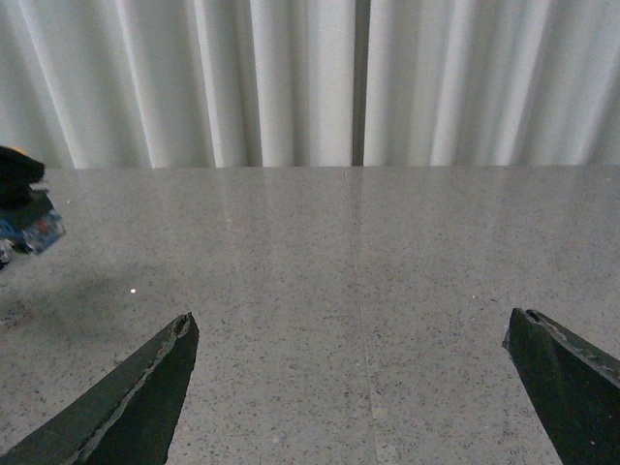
Prompt: For this image, is the camera closer to the white pleated curtain @ x=291, y=77 or not, when compared with point x=468, y=405? Return a boolean.
Response: False

Prompt: how far away is point x=101, y=248 from the white pleated curtain @ x=291, y=77
Measure in m. No need to be exact.
Response: 0.39 m

Prompt: Which is the more faraway one, point x=249, y=215 or point x=101, y=248?
Response: Point x=249, y=215

